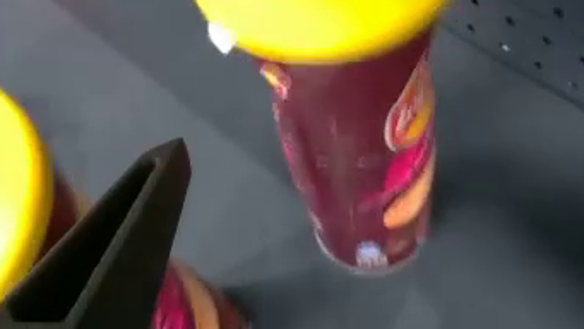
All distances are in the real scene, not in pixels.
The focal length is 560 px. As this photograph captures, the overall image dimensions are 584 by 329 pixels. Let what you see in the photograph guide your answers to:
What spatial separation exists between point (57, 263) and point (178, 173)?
34 mm

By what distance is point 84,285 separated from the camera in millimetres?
90

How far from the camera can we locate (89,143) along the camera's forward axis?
388 millimetres

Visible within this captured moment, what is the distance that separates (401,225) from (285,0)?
0.144 metres

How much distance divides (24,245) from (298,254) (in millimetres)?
221

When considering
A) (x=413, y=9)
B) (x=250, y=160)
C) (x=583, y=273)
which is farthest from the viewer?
(x=250, y=160)

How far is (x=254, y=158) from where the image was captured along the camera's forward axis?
1.185 ft

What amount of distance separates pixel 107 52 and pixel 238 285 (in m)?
0.206

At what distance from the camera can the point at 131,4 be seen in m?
0.445

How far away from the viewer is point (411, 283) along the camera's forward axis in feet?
1.006

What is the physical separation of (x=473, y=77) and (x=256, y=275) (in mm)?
188

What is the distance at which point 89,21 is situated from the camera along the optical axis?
44.3 centimetres

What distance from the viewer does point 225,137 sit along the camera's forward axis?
373 millimetres

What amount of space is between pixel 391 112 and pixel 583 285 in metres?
0.196

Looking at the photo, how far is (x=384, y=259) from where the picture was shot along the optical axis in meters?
0.290

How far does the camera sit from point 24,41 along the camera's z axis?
442 mm

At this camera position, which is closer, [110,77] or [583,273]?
[583,273]

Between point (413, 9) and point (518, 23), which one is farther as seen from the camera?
point (518, 23)

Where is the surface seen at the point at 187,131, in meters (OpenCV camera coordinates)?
(-0.067, -0.021, 0.380)

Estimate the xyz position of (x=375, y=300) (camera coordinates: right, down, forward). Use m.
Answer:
(0.046, 0.075, 0.305)

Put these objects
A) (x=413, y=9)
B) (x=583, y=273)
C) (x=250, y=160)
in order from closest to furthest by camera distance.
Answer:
1. (x=413, y=9)
2. (x=583, y=273)
3. (x=250, y=160)

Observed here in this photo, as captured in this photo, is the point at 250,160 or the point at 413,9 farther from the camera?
the point at 250,160

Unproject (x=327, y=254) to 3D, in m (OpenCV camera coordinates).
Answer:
(0.021, 0.052, 0.322)
